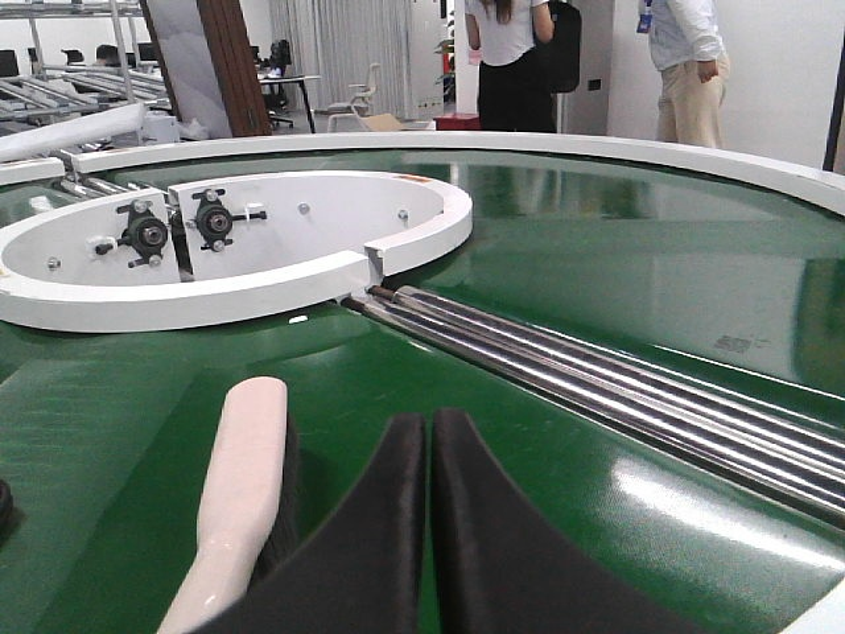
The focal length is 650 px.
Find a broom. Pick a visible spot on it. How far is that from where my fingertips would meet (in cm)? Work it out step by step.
Where the fingertips would meet: at (422, 457), depth ≈ 12.0 cm
Broom: at (244, 476), depth ≈ 31.5 cm
Forward = object depth - fingertip depth = 31.5 - 12.0 = 19.5 cm
Right of the fingertips ≈ -8.5 cm
Down from the fingertips ≈ 5.7 cm
Straight-line distance = sqrt(forward^2 + right^2 + down^2) = sqrt(19.5^2 + (-8.5)^2 + 5.7^2) = 22.0 cm
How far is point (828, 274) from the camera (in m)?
0.686
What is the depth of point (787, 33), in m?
2.900
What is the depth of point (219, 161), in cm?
157.3
